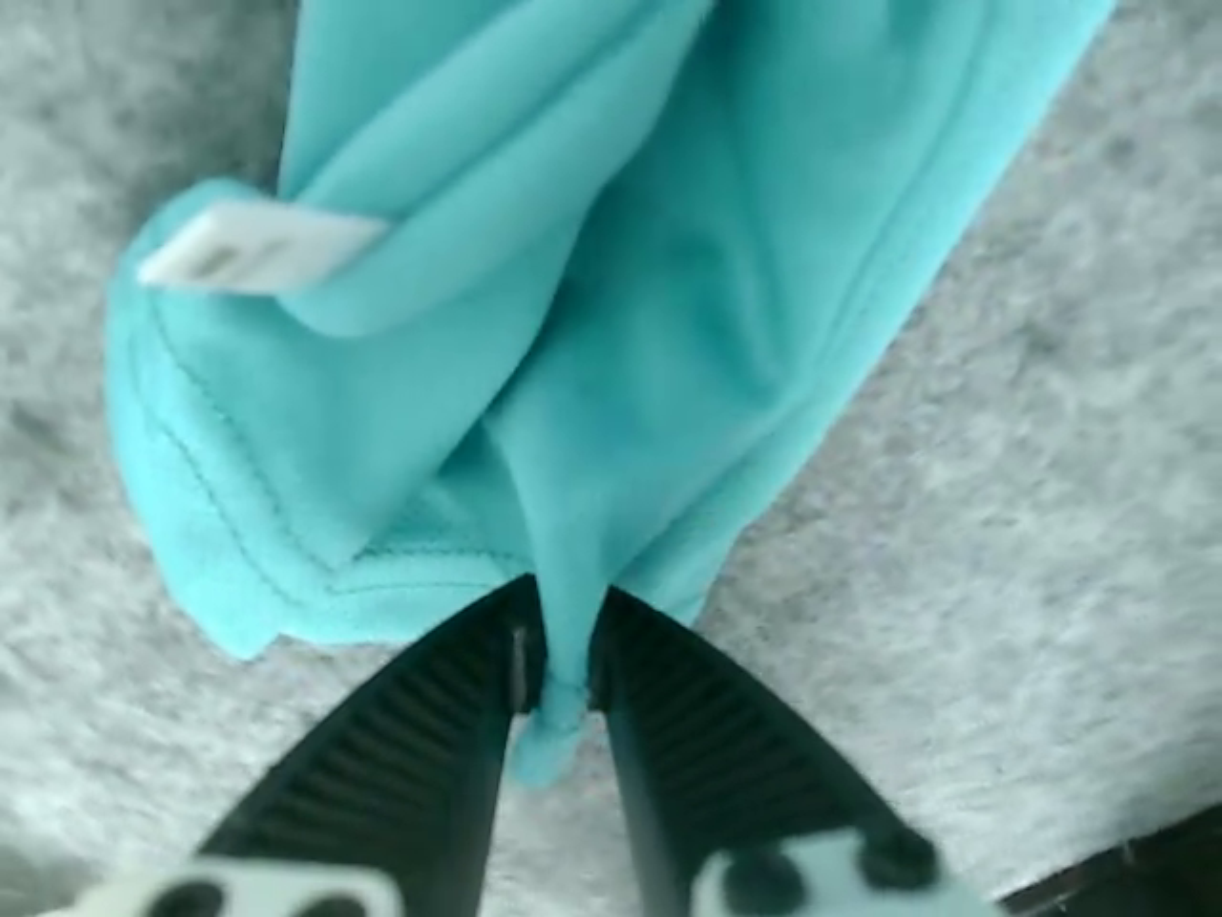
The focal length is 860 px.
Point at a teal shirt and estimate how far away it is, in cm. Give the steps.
Location: (650, 289)
Edge pixels: (294, 63), (823, 432)
Apparent span = √((823 − 294)² + (432 − 63)²) = 645 px
Actual span ≈ 8.3 cm
Depth = focal length × actual span ÷ apparent span = 860 × 8.3 ÷ 645 = 11.1 cm
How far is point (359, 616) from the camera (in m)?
0.13
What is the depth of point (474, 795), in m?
0.09
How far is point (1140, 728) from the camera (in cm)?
18.9
